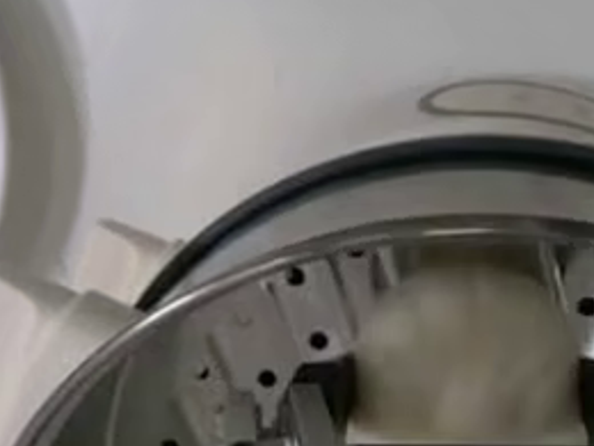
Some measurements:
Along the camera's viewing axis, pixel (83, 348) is 22 centimetres out.
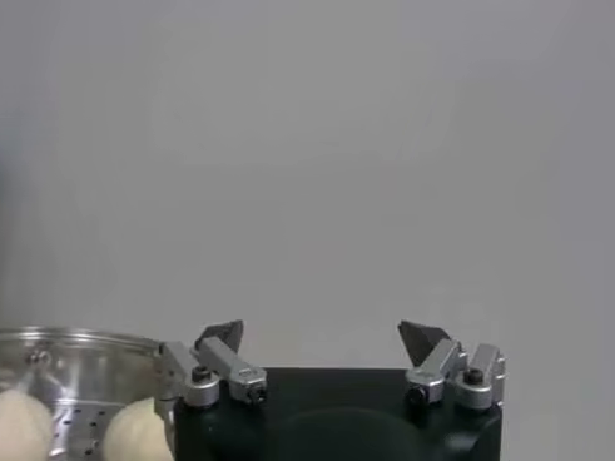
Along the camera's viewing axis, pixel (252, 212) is 64 centimetres out.
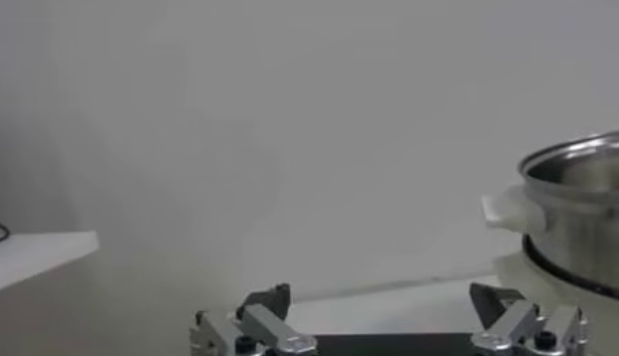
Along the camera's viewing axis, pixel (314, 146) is 69 centimetres out.
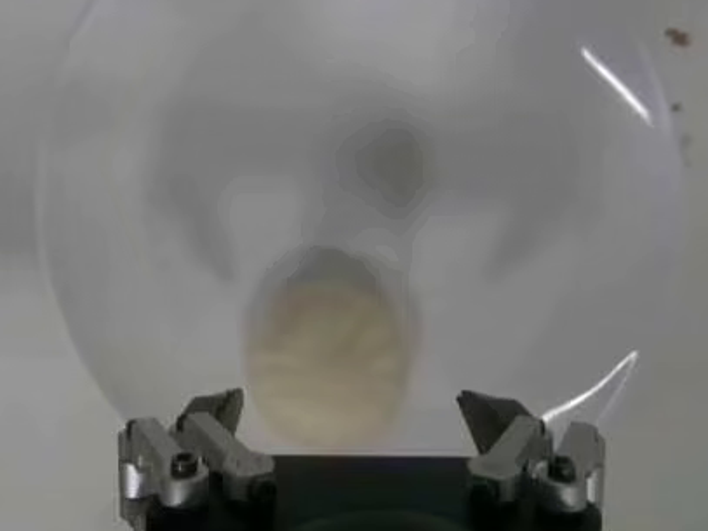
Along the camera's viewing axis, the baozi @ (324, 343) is 30 centimetres out.
